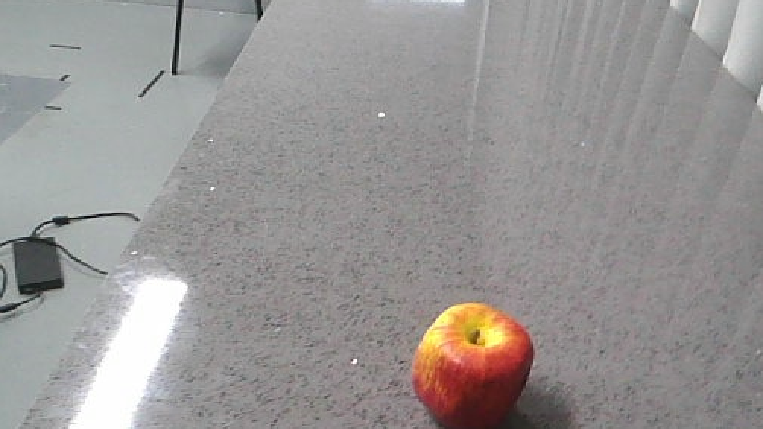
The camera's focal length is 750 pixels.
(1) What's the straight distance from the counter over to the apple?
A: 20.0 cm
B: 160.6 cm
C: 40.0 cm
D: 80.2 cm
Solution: C
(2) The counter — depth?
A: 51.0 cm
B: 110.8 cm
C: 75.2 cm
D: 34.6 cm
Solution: C
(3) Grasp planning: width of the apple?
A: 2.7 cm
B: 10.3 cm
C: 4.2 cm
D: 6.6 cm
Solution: D
